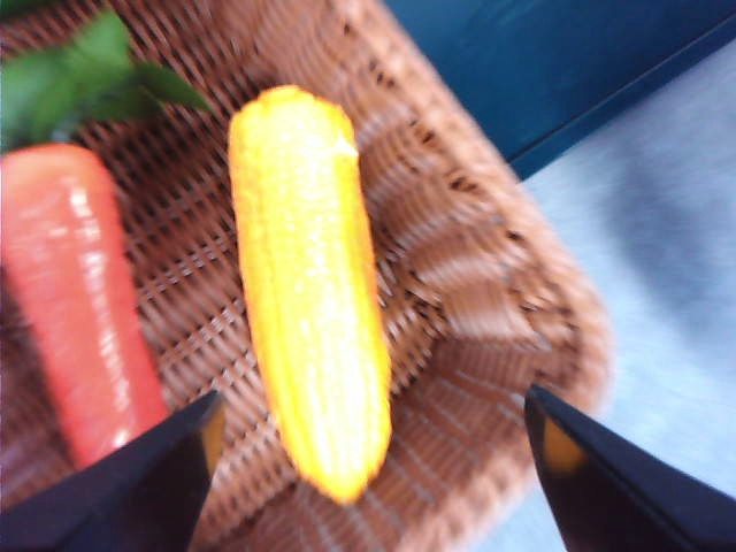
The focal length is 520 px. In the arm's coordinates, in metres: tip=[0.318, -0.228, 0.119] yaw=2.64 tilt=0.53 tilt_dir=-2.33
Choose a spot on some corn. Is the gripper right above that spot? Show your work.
Corn: at (307, 288)
Spot straight below the gripper: (359, 390)
Gap right in the image ≈ -0.016 m
Gap up in the image ≈ 0.032 m
Image right, in the arm's axes = (cos(yaw), sin(yaw)) = (cos(2.64), sin(2.64)) = (-0.877, 0.481)
Image up, in the arm's axes = (-sin(yaw), cos(yaw)) = (-0.481, -0.877)
Move = gap right × image right + gap up × image up = -0.016 × (-0.877, 0.481) + 0.032 × (-0.481, -0.877) = (-0.001, -0.036) m
Goal = tip + move = (0.318, -0.228) + (-0.001, -0.036) = (0.317, -0.264) m
Length of the move = √((-0.001)² + (-0.036)²) = 0.036 m
Lined up (within 0.02 m)? 0.036 ≥ 0.02, so no
